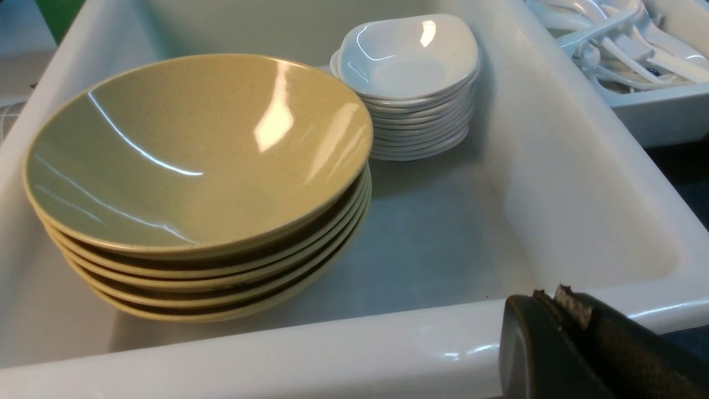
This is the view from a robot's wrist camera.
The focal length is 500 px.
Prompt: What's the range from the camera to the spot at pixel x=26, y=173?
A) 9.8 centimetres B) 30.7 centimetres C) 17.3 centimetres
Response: B)

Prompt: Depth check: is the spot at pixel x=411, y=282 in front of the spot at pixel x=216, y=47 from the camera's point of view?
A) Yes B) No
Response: A)

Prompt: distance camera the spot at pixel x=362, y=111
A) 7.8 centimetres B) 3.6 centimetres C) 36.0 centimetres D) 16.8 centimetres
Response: C)

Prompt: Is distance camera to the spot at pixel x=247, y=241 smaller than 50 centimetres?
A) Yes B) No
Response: A)

